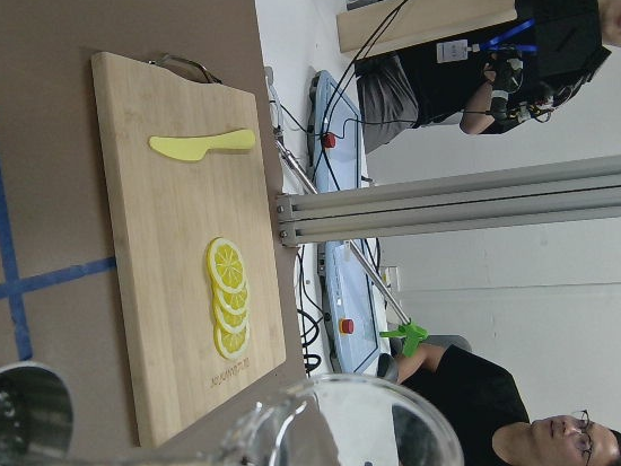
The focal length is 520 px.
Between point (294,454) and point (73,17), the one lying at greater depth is point (73,17).
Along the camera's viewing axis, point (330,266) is one hundred two centimetres out.
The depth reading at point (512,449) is one hundred fifty-six centimetres.
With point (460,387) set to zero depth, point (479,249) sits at eighty centimetres.
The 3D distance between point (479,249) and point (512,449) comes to one hundred nine centimetres.
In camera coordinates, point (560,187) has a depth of fifty-four centimetres.
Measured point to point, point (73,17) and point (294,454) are forty-one centimetres apart.
